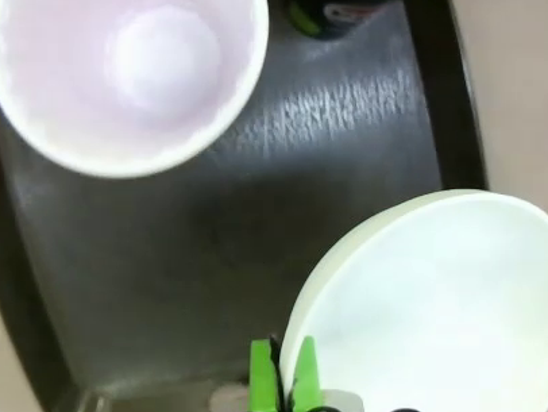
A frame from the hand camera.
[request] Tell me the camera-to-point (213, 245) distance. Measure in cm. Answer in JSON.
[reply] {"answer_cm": 27.2}
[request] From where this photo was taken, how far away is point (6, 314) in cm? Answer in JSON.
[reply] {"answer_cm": 24.2}
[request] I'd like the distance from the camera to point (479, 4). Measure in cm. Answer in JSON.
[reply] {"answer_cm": 27.6}
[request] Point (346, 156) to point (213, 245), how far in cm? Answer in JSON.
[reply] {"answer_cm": 9.0}
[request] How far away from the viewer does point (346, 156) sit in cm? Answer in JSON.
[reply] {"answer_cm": 27.3}
